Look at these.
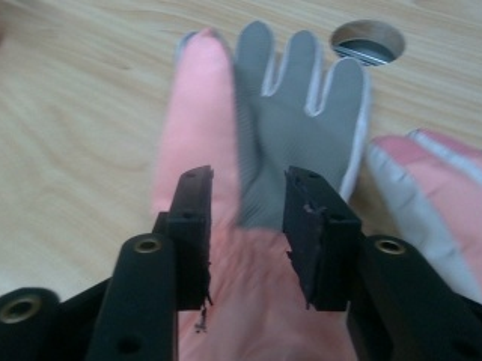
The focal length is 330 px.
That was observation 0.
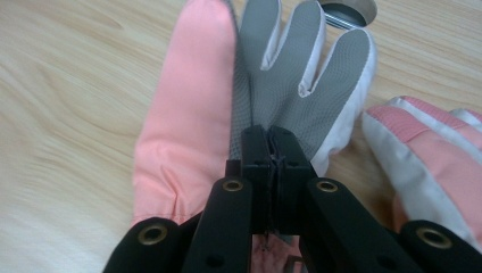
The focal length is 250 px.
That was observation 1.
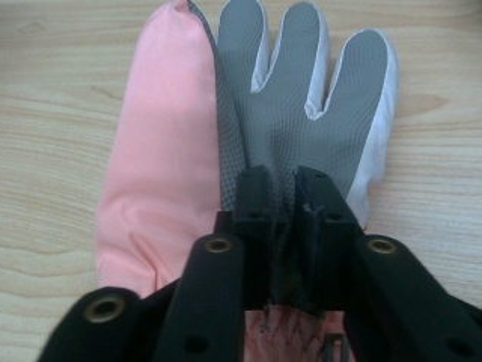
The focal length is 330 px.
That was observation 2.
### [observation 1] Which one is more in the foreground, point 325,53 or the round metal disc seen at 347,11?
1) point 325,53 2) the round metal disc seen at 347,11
1

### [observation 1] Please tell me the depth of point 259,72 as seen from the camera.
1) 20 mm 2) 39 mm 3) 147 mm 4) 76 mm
3

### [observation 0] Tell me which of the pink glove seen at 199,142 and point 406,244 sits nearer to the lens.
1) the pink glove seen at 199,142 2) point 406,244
2

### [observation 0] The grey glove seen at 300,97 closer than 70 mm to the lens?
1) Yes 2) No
2

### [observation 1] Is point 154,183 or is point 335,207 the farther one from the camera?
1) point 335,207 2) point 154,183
2

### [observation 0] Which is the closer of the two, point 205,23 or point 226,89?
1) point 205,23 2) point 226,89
2

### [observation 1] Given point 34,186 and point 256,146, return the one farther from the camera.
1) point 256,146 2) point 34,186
2

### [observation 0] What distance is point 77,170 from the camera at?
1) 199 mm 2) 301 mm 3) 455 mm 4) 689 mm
1

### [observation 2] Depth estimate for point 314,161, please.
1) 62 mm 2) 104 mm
2

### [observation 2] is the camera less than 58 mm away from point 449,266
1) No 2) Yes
1

